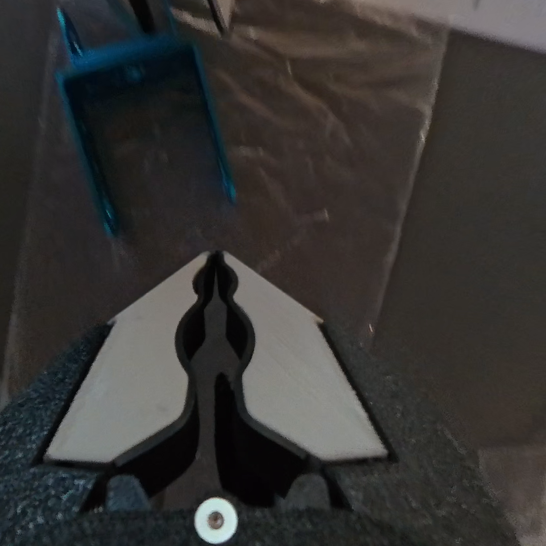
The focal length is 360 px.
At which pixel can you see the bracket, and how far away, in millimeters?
(130, 60), 138 millimeters

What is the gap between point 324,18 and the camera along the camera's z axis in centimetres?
17.7

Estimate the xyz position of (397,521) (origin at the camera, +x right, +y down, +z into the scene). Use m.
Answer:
(0.018, 0.038, 0.057)

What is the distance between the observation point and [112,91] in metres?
0.153

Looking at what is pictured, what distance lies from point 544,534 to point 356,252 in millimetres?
182

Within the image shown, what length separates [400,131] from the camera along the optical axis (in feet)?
0.611

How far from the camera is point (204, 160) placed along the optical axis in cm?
16.8

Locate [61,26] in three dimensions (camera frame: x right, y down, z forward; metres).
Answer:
(-0.088, -0.101, 0.140)

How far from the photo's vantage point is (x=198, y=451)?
0.175 metres

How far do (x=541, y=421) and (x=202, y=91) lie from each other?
23.7cm

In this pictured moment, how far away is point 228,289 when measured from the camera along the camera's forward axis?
118mm

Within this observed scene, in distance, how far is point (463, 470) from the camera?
0.066m

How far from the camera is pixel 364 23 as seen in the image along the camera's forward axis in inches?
7.09
